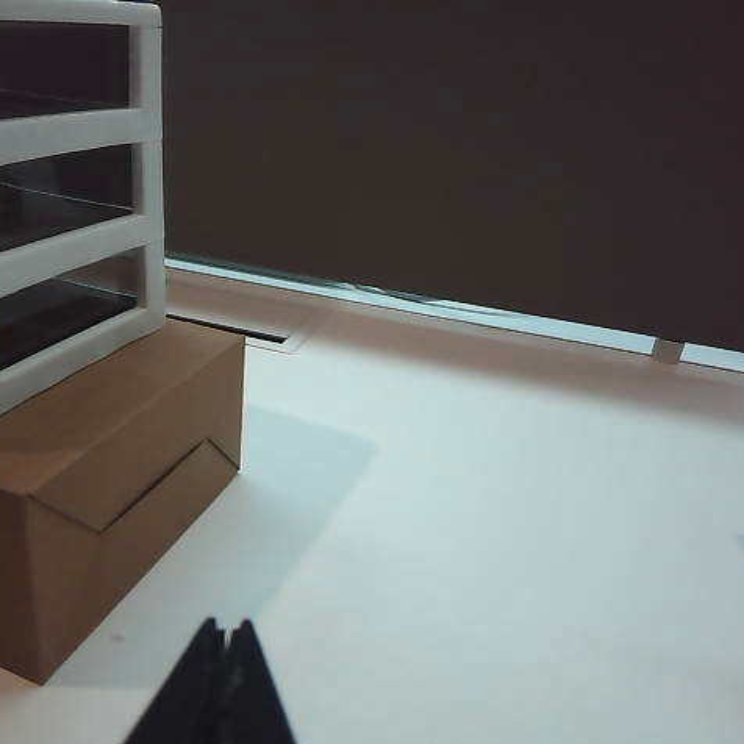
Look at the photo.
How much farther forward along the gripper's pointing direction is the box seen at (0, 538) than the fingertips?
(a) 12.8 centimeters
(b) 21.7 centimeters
a
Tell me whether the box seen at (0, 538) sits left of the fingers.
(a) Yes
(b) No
a
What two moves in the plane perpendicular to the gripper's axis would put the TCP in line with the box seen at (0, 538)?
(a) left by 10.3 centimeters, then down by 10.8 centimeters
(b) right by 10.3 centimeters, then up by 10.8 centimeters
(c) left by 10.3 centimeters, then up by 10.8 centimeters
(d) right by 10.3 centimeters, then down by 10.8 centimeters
a
